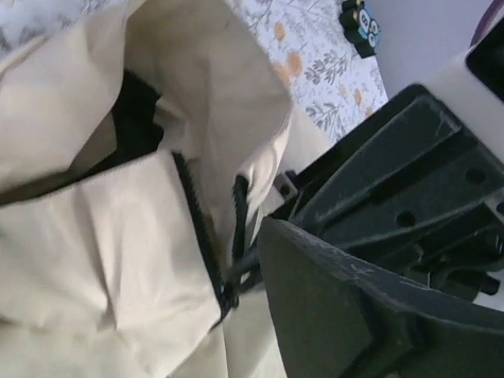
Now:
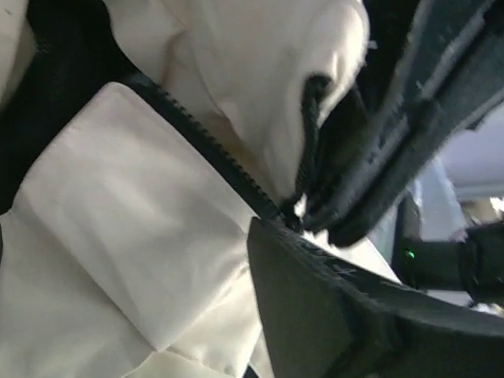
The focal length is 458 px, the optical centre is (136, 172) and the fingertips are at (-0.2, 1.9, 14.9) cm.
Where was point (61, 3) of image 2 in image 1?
[138, 121]
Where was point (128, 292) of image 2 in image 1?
[119, 283]
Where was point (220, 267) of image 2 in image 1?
[174, 296]
